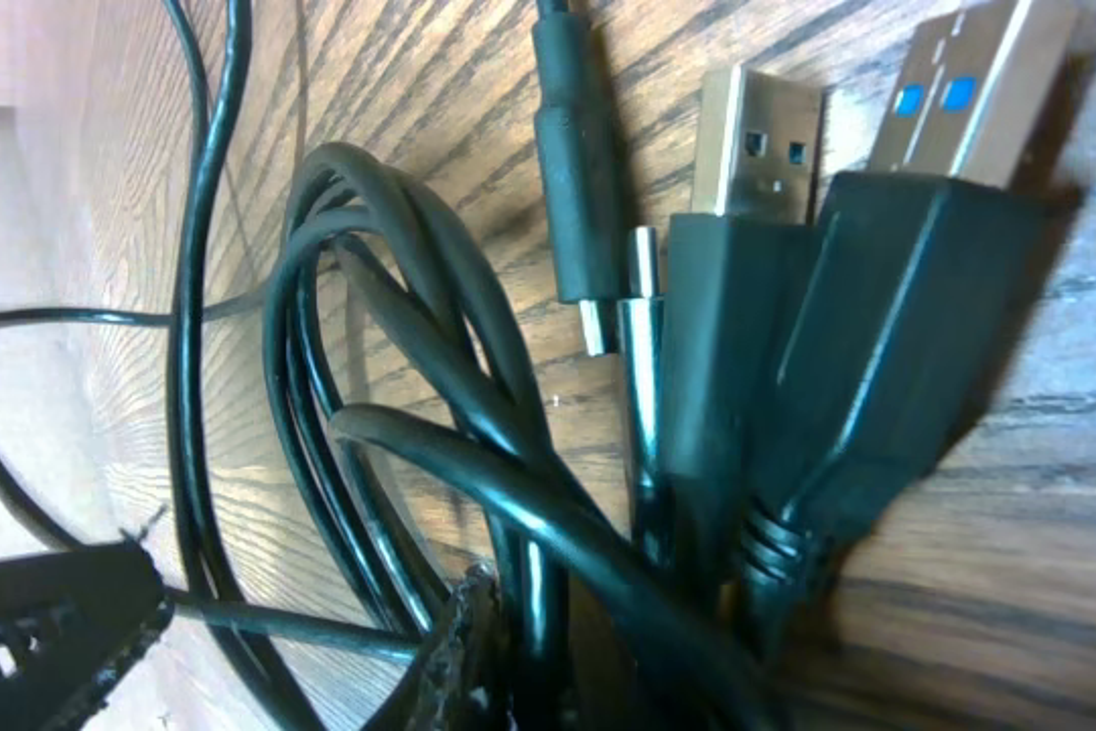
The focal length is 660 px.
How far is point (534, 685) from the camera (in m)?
0.070
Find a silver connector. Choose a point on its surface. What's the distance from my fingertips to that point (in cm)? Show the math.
Where the fingertips would meet: at (538, 604), depth ≈ 9.5 cm
Silver connector: at (985, 53), depth ≈ 5.0 cm
Forward = object depth - fingertip depth = 5.0 - 9.5 = -4.5 cm
Right of the fingertips ≈ 3.5 cm
Down from the fingertips ≈ -5.9 cm
Distance = √(forward² + right² + down²) = √((-4.5)² + 3.5² + (-5.9)²) = 8.2 cm
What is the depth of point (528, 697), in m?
0.070
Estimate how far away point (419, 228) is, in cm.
8.0
